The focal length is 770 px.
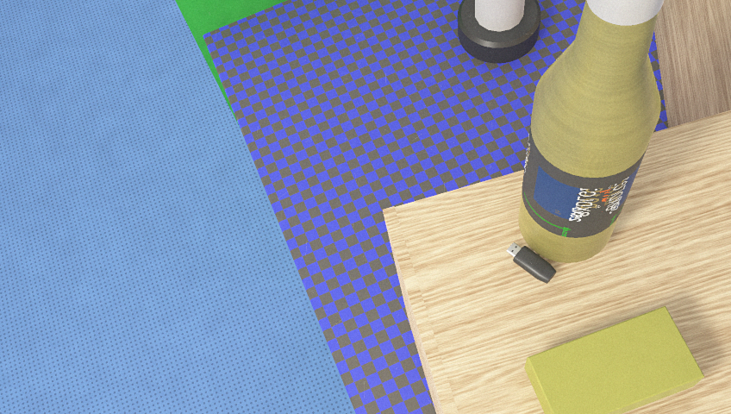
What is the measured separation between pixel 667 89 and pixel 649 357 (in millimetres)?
429

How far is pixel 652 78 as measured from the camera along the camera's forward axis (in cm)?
34.9

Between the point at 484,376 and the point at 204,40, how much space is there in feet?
1.98

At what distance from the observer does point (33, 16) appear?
2205 mm

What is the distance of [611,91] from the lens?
338 mm

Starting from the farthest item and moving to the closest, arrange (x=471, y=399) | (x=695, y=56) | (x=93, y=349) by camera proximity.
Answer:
(x=93, y=349) > (x=695, y=56) > (x=471, y=399)

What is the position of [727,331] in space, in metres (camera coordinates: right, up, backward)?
(0.214, -0.074, -0.456)

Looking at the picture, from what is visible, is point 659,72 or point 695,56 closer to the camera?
point 695,56

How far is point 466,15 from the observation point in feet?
2.72

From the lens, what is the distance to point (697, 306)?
465 millimetres

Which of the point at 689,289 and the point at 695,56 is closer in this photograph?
the point at 689,289

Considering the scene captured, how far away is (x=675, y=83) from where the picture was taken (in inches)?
29.51

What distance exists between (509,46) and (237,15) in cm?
32.1

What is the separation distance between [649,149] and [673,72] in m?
0.28

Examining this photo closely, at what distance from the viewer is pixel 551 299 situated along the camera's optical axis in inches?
18.80

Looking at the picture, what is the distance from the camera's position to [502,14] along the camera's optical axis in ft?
2.59

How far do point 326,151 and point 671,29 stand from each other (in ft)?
1.21

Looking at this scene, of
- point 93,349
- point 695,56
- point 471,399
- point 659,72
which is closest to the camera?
point 471,399

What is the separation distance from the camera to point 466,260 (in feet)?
1.62

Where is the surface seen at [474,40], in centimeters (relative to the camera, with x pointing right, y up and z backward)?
(11.6, 17.6, -81.7)

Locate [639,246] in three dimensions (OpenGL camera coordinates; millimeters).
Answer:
(172, -25, -486)

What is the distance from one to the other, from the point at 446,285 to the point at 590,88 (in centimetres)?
18.7
